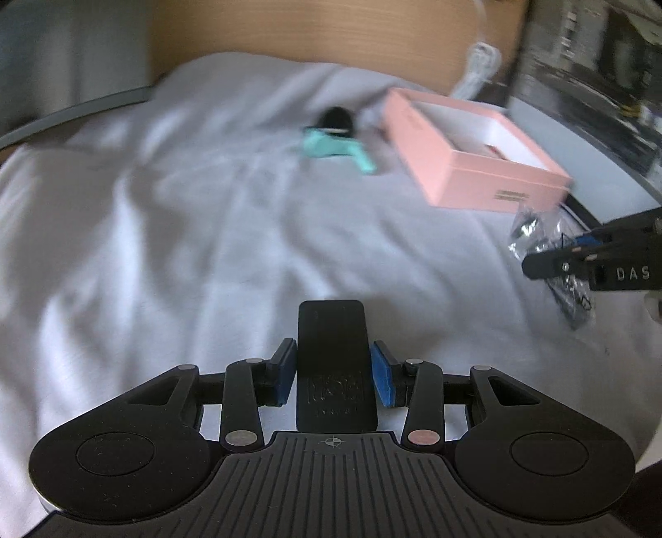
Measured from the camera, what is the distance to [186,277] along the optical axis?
192mm

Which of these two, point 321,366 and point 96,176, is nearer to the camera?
point 321,366

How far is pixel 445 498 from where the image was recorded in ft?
0.137

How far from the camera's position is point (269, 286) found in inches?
7.75

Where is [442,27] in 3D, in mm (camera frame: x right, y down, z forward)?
(184, -399, 365)

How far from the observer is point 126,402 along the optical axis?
0.065 metres

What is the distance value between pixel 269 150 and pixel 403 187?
0.152 metres

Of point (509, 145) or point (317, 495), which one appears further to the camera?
point (509, 145)

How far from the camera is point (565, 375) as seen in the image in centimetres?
17.1

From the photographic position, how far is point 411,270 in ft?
0.731

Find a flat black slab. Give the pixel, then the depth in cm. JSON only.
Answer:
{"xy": [332, 331], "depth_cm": 15.6}

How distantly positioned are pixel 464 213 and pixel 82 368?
1.117 ft

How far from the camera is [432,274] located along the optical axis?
8.77 inches

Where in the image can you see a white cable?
[482, 58]

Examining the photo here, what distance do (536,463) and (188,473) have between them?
0.070m

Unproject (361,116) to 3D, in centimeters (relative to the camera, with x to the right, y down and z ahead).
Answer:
(4.6, -22.6, 41.0)

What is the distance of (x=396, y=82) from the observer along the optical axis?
1.240ft

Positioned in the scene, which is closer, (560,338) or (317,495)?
(317,495)

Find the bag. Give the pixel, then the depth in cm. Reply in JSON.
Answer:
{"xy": [534, 232], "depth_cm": 17.5}

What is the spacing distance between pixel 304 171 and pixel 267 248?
4.44 inches

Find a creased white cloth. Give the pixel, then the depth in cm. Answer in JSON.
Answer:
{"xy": [166, 248], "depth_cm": 20.4}
